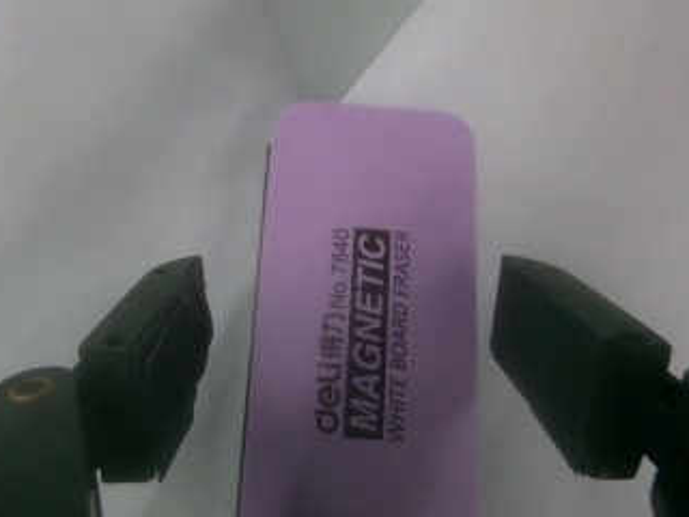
Query: depth of the eraser at x=362, y=324
Answer in a sentence.
Result: The camera sees the eraser at x=362, y=324 at a depth of 106 mm.
Query: How far apart, point to point, are the surface at x=380, y=326 and the surface at x=132, y=296? Answer in a sentence.
Result: The Euclidean distance from the surface at x=380, y=326 to the surface at x=132, y=296 measures 53 mm.
Query: What is the depth value of the surface at x=132, y=296? Answer in a sentence.
Result: Seen from the camera, the surface at x=132, y=296 lies at a depth of 79 mm.
Query: How far away does the surface at x=119, y=367 sit from the point where this was shot? Answer in a sentence.
Result: The surface at x=119, y=367 appears at a camera distance of 64 mm.
Query: How far does the camera sit from the surface at x=371, y=218? Answer in a sentence.
Result: The image puts the surface at x=371, y=218 at a depth of 113 mm.
Query: the surface at x=496, y=48 further than 290 mm from cam
Result: no
Query: Would you say the surface at x=380, y=326 sits under 60 mm away from the camera?
Result: no
Query: How far does the camera sit from the surface at x=638, y=214? Answer in a sentence.
Result: Looking through the camera, the surface at x=638, y=214 is about 153 mm away.
